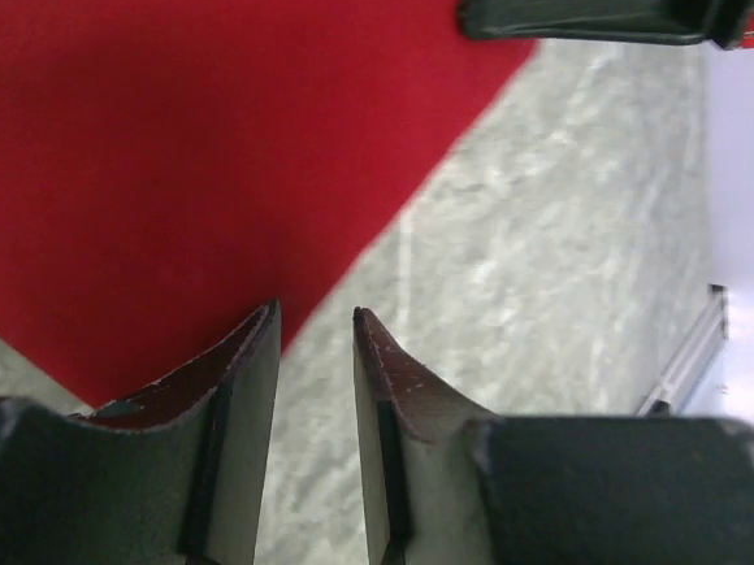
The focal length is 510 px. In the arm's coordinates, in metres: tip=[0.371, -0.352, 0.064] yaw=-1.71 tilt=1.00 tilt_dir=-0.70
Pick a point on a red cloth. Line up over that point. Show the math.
Red cloth: at (174, 130)
Going straight down, the gripper lands at: (255, 299)
Gap right in the picture ≈ -0.031 m
Gap up in the picture ≈ 0.054 m
Picture right, in the arm's axes = (cos(yaw), sin(yaw)) = (cos(-1.71), sin(-1.71)) = (-0.139, -0.990)
Picture up, in the arm's axes = (-sin(yaw), cos(yaw)) = (0.990, -0.139)
Move = gap right * picture right + gap up * picture up = -0.031 * (-0.139, -0.990) + 0.054 * (0.990, -0.139) = (0.058, 0.023) m
Goal = tip + move = (0.371, -0.352) + (0.058, 0.023) = (0.429, -0.329) m
Distance to move = sqrt(0.058^2 + 0.023^2) = 0.062 m
Lined up before moving (within 0.02 m)? 0.062 >= 0.02, so no
